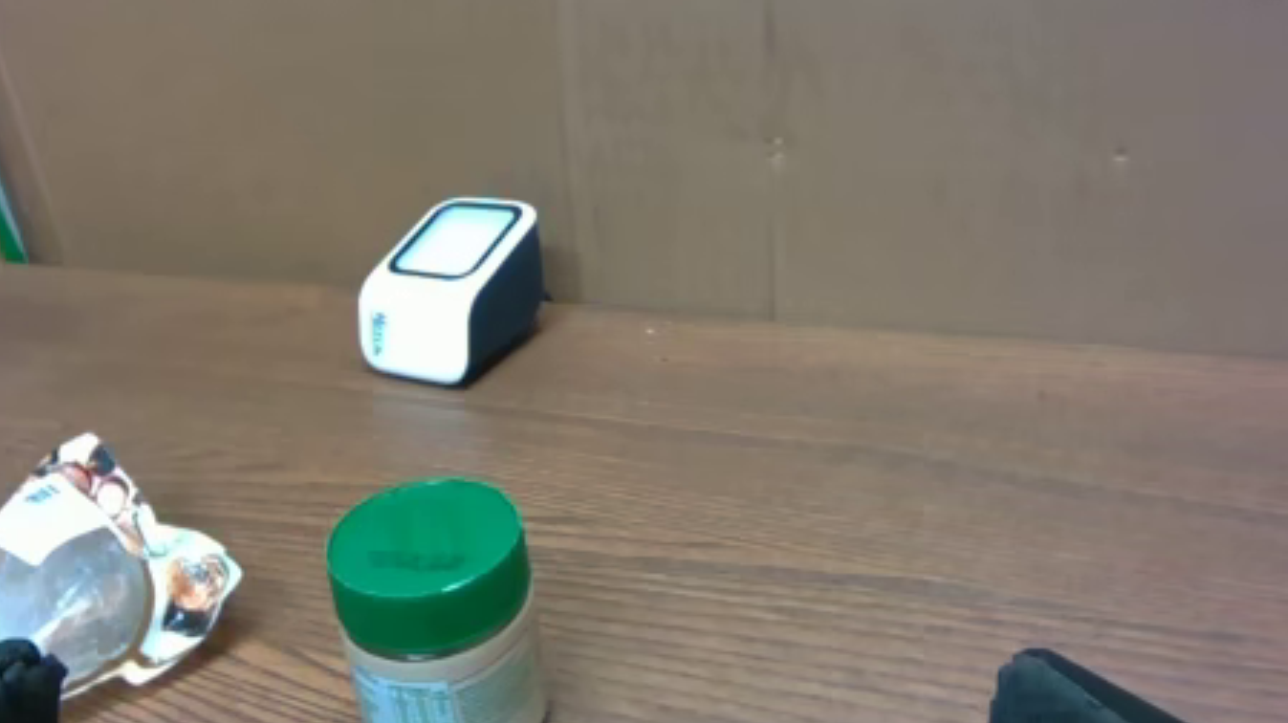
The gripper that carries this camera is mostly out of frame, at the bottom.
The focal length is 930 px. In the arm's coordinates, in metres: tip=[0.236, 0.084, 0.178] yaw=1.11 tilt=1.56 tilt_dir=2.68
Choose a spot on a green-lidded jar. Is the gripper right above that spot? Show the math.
Green-lidded jar: at (425, 546)
Going straight down, the gripper lands: below the picture
Offset right in the picture ≈ -0.051 m
Offset up in the picture ≈ 0.178 m
Picture right, in the arm's axes = (cos(yaw), sin(yaw)) = (cos(1.11), sin(1.11)) = (0.445, 0.896)
Picture up, in the arm's axes = (-sin(yaw), cos(yaw)) = (-0.896, 0.445)
Move = offset right · picture right + offset up · picture up = -0.051 · (0.445, 0.896) + 0.178 · (-0.896, 0.445) = (-0.182, 0.034) m
New position = tip + move = (0.236, 0.084) + (-0.182, 0.034) = (0.054, 0.118) m
Distance to move = √((-0.182)² + 0.034²) = 0.185 m
Lined up (within 0.02 m)? 0.185 ≥ 0.02, so no
